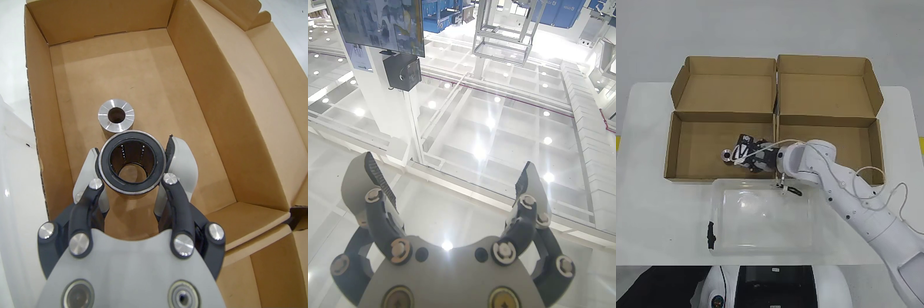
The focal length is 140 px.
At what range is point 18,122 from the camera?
159 mm

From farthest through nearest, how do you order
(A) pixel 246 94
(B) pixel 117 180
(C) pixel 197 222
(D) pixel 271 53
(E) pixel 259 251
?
(D) pixel 271 53 > (E) pixel 259 251 > (A) pixel 246 94 > (B) pixel 117 180 > (C) pixel 197 222

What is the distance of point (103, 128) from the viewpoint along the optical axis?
0.453 feet

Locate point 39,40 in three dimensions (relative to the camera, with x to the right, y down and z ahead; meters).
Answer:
(-0.152, -0.152, 0.154)

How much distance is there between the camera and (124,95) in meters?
0.195

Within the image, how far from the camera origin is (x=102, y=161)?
101 mm

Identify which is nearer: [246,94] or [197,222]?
[197,222]

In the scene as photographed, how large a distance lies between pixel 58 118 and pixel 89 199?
0.142m

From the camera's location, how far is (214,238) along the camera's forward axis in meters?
0.069

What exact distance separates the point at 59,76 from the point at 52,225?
210 mm

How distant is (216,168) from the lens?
20.1 cm

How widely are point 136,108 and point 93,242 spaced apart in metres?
0.172

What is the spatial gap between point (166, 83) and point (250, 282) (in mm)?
302

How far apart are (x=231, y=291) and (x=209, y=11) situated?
1.274 feet

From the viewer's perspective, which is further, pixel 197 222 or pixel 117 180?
pixel 117 180

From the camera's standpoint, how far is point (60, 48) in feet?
0.620

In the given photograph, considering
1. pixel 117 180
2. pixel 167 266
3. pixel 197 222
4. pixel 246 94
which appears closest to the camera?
pixel 167 266

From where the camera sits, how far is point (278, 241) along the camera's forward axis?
150mm

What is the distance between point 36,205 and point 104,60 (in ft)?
0.733

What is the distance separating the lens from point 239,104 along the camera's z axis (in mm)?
158

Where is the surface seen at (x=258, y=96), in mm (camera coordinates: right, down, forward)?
(126, -70, 171)

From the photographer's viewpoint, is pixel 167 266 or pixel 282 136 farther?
pixel 282 136

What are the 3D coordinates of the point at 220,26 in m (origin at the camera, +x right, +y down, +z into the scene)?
(0.097, -0.183, 0.189)
